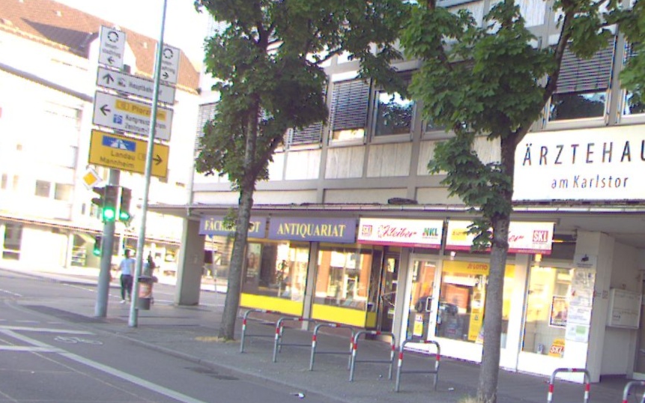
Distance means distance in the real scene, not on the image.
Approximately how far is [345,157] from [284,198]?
9.43ft

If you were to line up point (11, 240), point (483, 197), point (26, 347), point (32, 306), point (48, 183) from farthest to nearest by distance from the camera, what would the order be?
point (11, 240) > point (48, 183) > point (32, 306) > point (26, 347) > point (483, 197)

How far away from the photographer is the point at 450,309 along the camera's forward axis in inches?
730

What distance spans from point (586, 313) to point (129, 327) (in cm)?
1052

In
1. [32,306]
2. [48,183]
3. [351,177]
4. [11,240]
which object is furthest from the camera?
[11,240]

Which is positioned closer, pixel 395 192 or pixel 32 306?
pixel 395 192

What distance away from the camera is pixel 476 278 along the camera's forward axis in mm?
16225

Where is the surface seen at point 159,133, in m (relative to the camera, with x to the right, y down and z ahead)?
(-4.05, -1.59, 20.32)

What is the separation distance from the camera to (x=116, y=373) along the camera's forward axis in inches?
432

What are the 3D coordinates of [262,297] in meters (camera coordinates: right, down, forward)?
(-1.76, 2.80, 22.60)

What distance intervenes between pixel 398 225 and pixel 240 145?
17.4 feet

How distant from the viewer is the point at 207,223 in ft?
73.5

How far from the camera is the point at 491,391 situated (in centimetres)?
1013

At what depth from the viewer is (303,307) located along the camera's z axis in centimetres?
2093

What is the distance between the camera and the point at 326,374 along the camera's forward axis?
41.2 feet

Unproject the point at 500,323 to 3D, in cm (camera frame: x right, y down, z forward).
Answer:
(253, 165, 1023)

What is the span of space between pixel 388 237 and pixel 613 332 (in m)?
5.28

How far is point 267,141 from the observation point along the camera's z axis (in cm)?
1633

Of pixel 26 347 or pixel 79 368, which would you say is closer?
pixel 79 368

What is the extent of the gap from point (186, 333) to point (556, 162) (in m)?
9.62

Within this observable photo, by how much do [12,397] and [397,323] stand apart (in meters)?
10.9

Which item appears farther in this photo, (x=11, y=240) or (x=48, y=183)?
(x=11, y=240)

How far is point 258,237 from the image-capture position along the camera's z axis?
2018 cm
